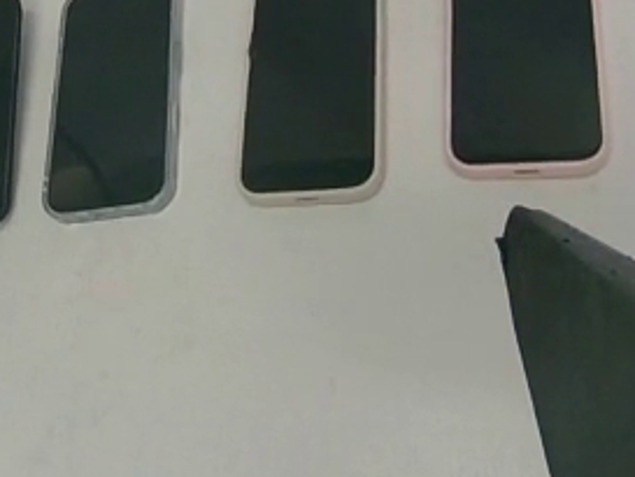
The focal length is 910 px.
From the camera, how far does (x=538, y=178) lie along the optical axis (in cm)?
43.9

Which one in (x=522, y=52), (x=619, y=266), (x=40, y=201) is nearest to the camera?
(x=619, y=266)

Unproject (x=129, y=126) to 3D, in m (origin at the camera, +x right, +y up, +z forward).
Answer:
(-0.104, 0.062, 0.492)

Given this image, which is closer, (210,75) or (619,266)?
(619,266)

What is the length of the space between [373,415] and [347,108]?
0.151 m

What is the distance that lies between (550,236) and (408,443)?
0.952 ft

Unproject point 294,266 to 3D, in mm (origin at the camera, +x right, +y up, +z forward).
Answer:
(-12, -13, 451)

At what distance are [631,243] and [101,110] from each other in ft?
0.929

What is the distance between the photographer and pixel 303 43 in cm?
48.4

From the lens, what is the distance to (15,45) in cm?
52.9

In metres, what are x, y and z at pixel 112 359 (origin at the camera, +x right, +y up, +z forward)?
(-0.102, -0.059, 0.454)

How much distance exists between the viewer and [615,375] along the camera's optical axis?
110 mm

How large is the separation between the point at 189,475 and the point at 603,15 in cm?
30.3

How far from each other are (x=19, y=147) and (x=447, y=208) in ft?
0.814

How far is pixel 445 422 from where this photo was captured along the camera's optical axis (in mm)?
409

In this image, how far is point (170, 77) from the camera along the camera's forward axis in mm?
497

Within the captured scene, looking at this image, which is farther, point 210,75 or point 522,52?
point 210,75

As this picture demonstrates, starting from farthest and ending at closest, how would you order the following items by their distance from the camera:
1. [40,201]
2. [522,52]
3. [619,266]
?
[40,201] > [522,52] > [619,266]

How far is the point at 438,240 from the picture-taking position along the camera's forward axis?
0.439m

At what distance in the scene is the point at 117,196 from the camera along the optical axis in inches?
18.80

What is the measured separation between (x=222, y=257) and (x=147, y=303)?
4.4 cm

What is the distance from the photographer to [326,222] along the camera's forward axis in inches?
17.93

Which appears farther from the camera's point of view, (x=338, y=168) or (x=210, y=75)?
(x=210, y=75)
